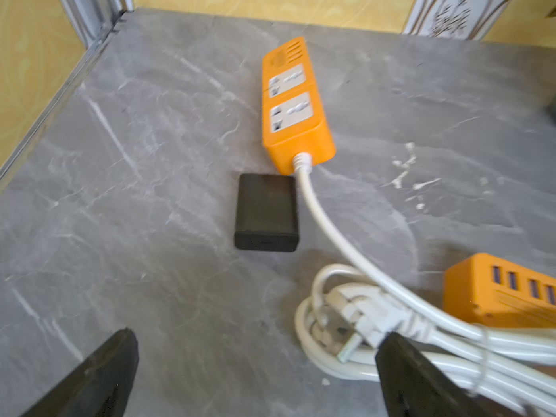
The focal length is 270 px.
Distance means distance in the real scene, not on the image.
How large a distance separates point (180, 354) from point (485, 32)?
57.2 cm

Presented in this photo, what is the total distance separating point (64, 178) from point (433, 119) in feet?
1.238

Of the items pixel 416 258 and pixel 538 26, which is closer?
pixel 416 258

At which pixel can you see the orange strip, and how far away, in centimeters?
(301, 145), 20.4 centimeters

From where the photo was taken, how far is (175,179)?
0.232 metres

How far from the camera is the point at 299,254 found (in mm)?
212

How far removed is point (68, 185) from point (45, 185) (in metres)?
0.020

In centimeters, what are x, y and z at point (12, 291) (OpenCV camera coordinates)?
(-18.8, 5.5, 17.3)

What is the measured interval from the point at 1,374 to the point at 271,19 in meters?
0.479

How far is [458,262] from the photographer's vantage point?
224 mm

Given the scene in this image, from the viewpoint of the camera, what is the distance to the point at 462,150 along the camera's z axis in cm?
28.7

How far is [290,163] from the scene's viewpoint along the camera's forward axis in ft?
0.706

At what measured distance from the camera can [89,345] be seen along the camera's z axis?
0.164 m

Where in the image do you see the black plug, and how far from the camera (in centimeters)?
[265,212], 19.4 centimeters

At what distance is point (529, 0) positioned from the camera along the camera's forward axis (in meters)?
0.396

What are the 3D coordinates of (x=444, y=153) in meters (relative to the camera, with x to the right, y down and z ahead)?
(0.165, -0.053, 0.283)

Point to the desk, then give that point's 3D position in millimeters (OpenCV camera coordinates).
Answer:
[117, 212], at (-134, 3, 210)

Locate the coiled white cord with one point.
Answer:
(468, 348)

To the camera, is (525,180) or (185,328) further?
(525,180)

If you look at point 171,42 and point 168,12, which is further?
point 168,12

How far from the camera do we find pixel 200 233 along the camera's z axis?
0.210 meters
